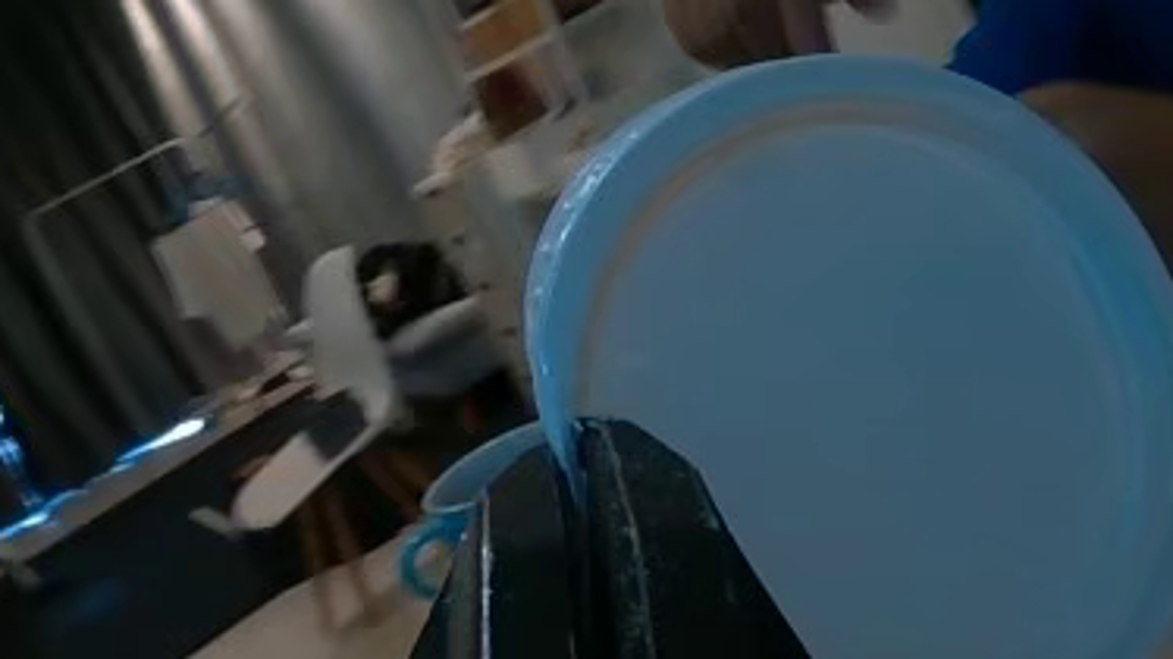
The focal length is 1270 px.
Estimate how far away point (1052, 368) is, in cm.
13.4
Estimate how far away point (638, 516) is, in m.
0.086
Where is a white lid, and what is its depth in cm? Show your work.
Position in the image: (835, 274)
Edges: (637, 124), (1158, 645)
Span in the image = √((1158 - 637)² + (645 - 124)²) = 737 px
Actual span ≈ 7.5 cm
Depth = focal length × actual span / span in the image = 1270 × 7.5 / 737 = 12.9 cm
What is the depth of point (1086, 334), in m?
0.135
